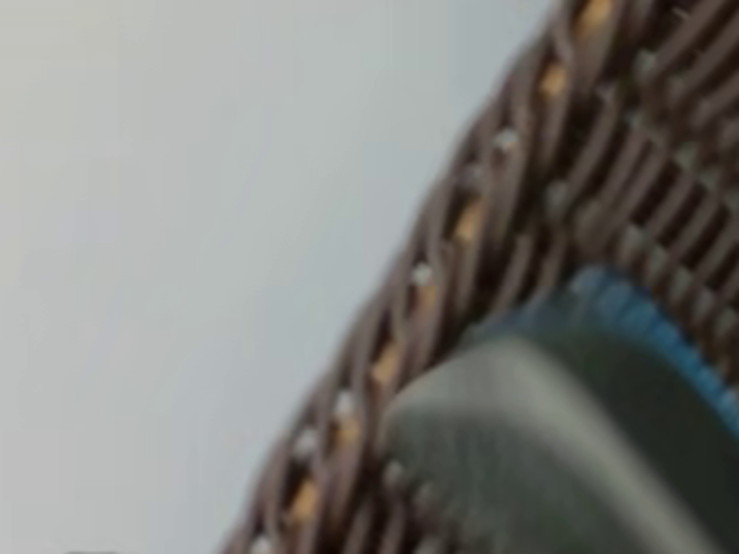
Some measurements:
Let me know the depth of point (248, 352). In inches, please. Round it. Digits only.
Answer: 9
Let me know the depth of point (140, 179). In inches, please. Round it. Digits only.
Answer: 9
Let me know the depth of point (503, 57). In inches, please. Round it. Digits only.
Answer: 9
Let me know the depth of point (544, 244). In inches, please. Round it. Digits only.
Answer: 8
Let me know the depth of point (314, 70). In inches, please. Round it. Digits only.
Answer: 9
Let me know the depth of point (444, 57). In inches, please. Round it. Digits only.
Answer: 9
